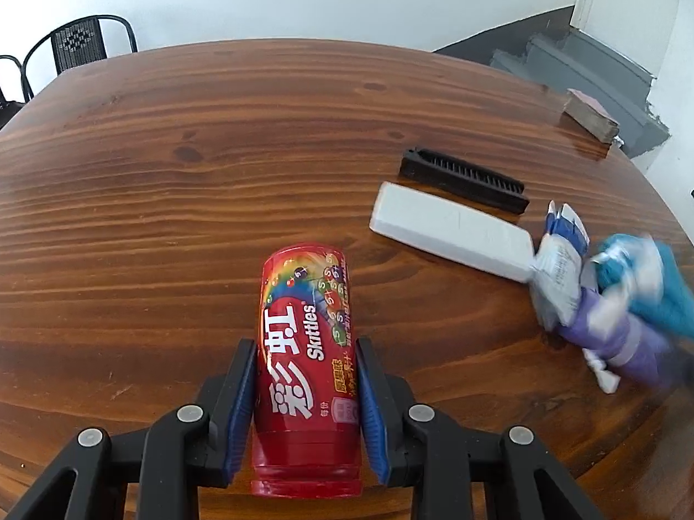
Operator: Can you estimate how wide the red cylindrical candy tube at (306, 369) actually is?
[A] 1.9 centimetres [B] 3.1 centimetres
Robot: B
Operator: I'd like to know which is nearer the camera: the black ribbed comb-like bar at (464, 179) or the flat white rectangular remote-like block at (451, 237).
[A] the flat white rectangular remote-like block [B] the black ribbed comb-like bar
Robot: A
